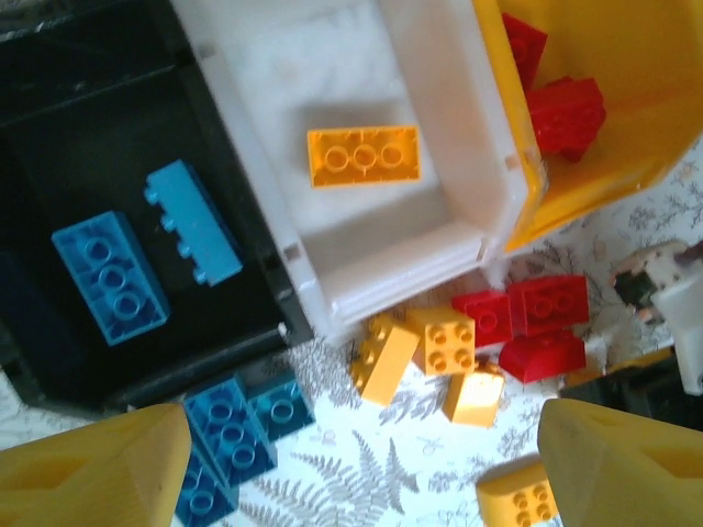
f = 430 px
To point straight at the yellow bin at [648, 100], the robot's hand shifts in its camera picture up.
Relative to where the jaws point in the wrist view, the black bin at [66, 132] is 0.04 meters up.
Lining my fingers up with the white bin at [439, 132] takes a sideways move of 0.05 meters right.
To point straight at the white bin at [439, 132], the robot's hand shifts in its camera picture up.
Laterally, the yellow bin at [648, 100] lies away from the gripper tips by 0.17 meters right.
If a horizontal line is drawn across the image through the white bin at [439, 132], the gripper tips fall below it.
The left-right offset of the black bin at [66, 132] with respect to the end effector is 0.16 meters left.
